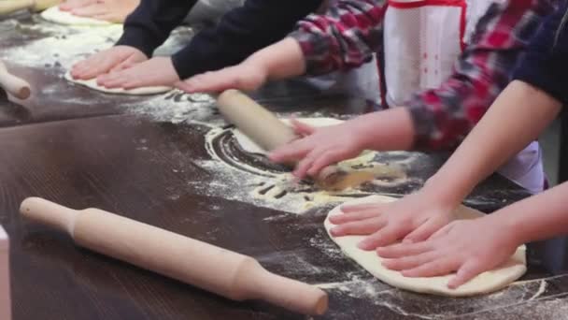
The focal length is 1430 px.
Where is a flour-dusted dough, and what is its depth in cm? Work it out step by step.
Location: (433, 282)
Endpoints: (328, 233), (517, 278)
Apparent size = √((517 - 328)² + (278 - 233)²) = 194 px
True size ≈ 23.0 cm
Depth = focal length · true size / apparent size = 1430 · 23.0 / 194 = 169.5 cm
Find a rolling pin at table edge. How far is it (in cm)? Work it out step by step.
Location: (177, 256)
Endpoints: (22, 206), (325, 307)
Apparent size = √((325 - 22)² + (307 - 206)²) = 319 px
True size ≈ 37.0 cm
Depth = focal length · true size / apparent size = 1430 · 37.0 / 319 = 165.9 cm
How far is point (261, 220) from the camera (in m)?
1.867
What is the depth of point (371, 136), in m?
2.040
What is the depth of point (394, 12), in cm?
233.3
